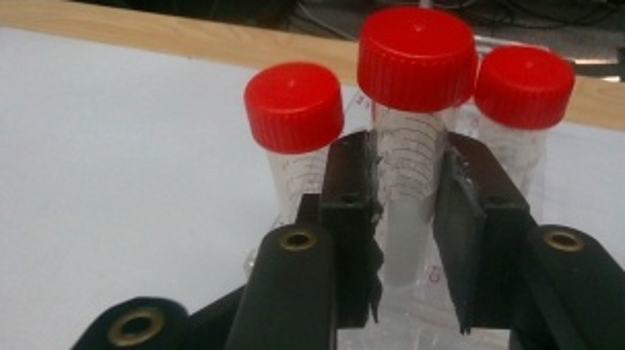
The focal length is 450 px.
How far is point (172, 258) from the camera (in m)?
0.213
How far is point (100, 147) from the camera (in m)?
0.275
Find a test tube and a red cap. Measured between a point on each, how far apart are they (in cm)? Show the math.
Test tube: at (417, 52), depth ~ 6.3 cm
Red cap: at (291, 91), depth ~ 9.4 cm
Offset across the image ~ 2.2 cm
Depth offset = 9.4 - 6.3 = 3.1 cm
Straight-line distance = sqrt(offset across the image**2 + depth offset**2) = sqrt(2.2**2 + 3.1**2) = 3.8 cm
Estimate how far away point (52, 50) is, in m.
0.367
